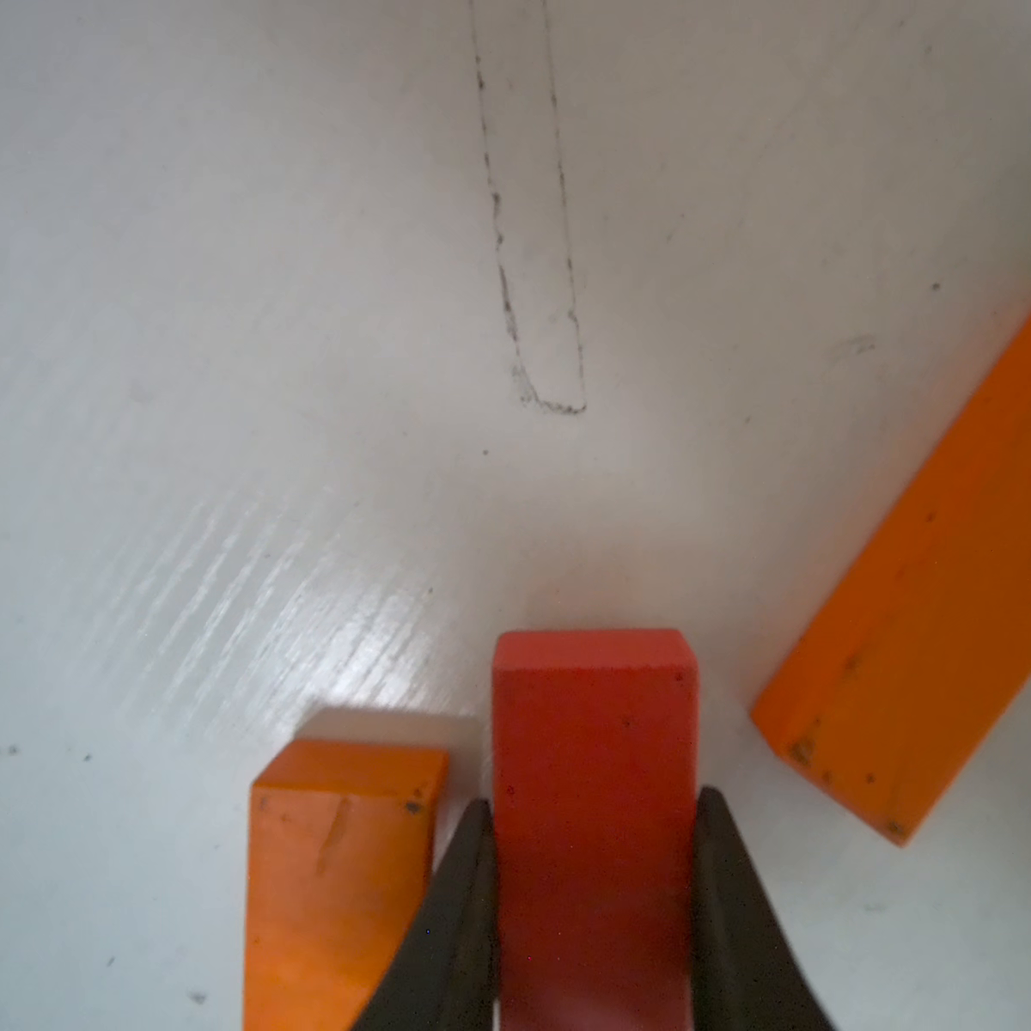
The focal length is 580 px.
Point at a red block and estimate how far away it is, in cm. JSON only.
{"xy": [597, 692], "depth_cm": 7.9}
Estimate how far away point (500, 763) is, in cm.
8.0
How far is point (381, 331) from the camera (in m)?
0.09
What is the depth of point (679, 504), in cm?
9.9
